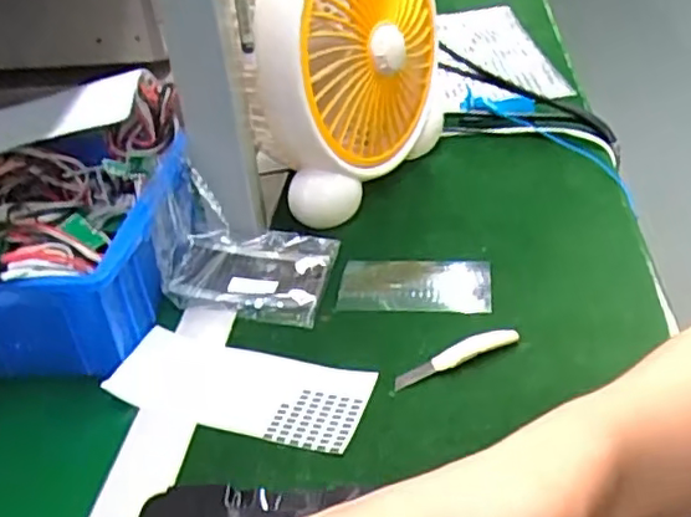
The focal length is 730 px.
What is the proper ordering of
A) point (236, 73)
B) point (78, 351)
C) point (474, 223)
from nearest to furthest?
point (78, 351) < point (236, 73) < point (474, 223)

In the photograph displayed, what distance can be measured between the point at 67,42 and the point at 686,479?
583 mm

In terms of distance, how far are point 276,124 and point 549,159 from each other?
26.8cm

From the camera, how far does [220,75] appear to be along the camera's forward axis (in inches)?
21.42

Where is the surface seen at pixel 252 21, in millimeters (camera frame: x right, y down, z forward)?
(-66, -168, 519)

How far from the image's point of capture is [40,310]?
45.0cm

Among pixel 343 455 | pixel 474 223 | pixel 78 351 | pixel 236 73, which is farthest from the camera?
pixel 474 223

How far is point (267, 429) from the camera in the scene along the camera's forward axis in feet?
1.419

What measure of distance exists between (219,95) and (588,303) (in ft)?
1.031

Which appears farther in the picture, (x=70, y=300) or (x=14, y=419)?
(x=14, y=419)

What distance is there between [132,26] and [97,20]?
0.105 feet

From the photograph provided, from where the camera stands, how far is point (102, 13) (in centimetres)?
59.4

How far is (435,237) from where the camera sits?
577mm

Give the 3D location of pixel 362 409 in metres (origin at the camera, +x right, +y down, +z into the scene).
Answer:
(0.010, 0.090, 0.434)

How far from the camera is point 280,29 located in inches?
20.44

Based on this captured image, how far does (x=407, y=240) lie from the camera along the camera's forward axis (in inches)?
22.68

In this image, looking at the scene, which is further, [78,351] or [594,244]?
[594,244]

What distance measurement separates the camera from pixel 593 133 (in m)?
0.690

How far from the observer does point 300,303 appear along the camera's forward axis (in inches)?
20.41

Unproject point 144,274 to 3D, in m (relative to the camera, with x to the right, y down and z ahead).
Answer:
(-0.135, 0.010, 0.491)

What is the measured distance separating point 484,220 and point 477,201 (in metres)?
0.032

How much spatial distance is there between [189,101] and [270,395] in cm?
26.0

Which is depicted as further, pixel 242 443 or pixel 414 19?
pixel 414 19
